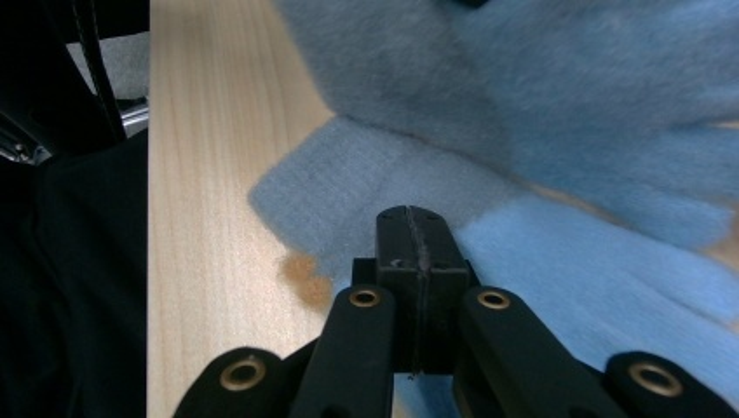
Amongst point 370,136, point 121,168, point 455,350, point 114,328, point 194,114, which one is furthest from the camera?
point 121,168

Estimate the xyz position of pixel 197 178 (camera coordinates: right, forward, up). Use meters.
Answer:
(-0.067, 0.148, 0.012)

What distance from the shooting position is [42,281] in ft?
0.679

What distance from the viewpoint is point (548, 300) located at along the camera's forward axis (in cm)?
10.2

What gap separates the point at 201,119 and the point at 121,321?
0.115 metres

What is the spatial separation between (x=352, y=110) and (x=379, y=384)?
0.115 m

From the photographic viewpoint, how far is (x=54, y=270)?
0.211 m

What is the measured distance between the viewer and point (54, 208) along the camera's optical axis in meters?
0.224

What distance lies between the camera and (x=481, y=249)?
113 mm

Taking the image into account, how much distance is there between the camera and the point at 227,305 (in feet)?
0.396

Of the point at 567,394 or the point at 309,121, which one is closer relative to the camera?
the point at 567,394

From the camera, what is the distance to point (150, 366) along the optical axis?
0.115 m

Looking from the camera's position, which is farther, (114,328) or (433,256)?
(114,328)

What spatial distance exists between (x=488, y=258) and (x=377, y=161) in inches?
1.92

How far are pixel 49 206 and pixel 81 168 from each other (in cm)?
3.0

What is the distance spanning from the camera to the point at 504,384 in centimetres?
5.0

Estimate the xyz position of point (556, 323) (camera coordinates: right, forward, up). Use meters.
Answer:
(0.051, 0.103, -0.031)

